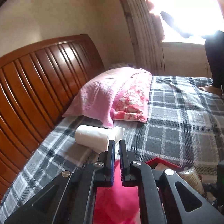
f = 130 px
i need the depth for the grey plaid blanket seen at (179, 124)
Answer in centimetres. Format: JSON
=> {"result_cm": 39.9}
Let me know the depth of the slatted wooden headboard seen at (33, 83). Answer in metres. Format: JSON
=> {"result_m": 0.532}
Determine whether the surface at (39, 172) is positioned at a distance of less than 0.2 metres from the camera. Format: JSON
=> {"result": false}
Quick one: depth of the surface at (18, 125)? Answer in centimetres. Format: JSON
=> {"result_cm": 45.6}
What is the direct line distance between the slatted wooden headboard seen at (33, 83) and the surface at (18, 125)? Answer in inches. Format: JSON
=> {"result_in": 8.7}
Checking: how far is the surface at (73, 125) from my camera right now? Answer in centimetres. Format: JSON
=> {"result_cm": 57.7}
